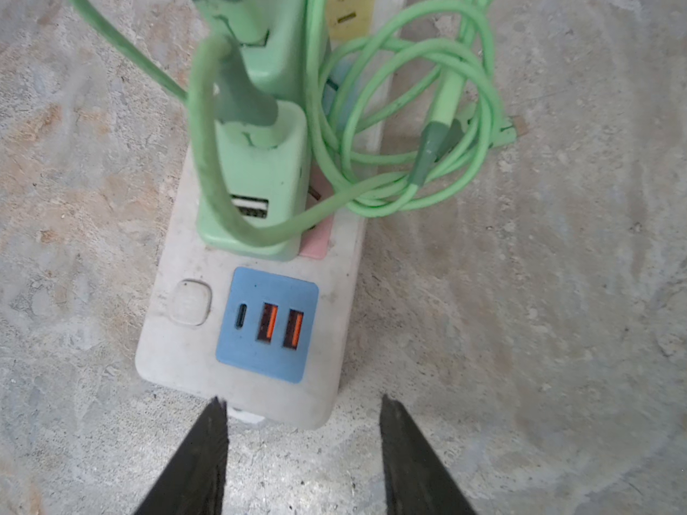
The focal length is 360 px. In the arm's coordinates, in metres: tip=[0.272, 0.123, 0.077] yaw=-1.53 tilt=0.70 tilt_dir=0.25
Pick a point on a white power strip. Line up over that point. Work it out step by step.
White power strip: at (176, 356)
Spot straight below the gripper: (316, 391)
Gap right in the picture ≈ -0.054 m
Gap up in the picture ≈ 0.010 m
Picture right, in the arm's axes = (cos(yaw), sin(yaw)) = (cos(-1.53), sin(-1.53)) = (0.041, -0.999)
Picture up, in the arm's axes = (-sin(yaw), cos(yaw)) = (0.999, 0.041)
Move = gap right × picture right + gap up × picture up = -0.054 × (0.041, -0.999) + 0.010 × (0.999, 0.041) = (0.008, 0.054) m
Target = tip + move = (0.272, 0.123) + (0.008, 0.054) = (0.280, 0.177) m
Distance to move = √(0.008² + 0.054²) = 0.055 m
Lined up before the move (within 0.02 m)? 0.055 ≥ 0.02, so no
